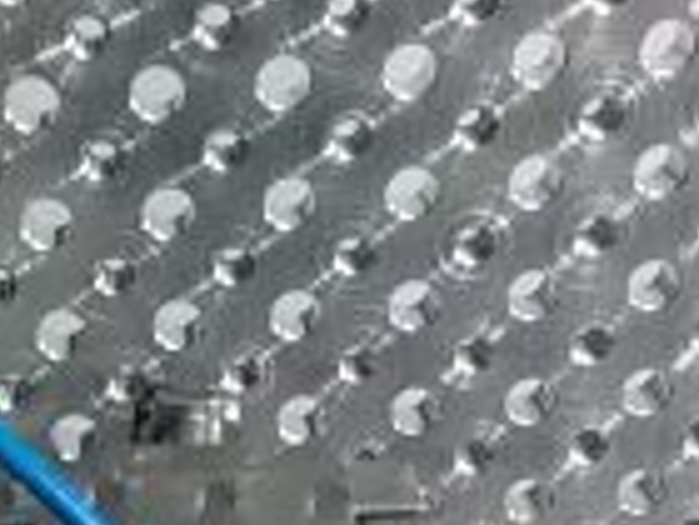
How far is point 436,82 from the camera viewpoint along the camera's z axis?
0.790ft

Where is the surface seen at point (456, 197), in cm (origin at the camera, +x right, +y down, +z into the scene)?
(1.7, -1.0, 24.8)

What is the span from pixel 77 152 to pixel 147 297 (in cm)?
2.7

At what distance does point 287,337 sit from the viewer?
0.833 feet

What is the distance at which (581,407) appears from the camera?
265mm

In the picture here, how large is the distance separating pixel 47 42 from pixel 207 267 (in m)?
0.045

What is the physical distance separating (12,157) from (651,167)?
0.102 meters

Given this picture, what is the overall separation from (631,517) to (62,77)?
0.418 feet

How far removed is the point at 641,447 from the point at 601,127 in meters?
0.059

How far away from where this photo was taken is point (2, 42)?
0.230 meters

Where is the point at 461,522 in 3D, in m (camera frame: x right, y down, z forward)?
(0.020, 0.047, 0.271)

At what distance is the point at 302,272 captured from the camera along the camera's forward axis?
0.249 meters

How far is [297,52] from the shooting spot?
0.775 feet

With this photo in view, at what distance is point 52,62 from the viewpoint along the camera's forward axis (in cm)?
23.2

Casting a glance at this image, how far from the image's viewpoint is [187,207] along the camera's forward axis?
0.797ft

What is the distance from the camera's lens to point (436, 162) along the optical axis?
245 millimetres

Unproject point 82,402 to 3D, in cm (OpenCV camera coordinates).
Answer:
(-4.6, 2.4, 25.4)
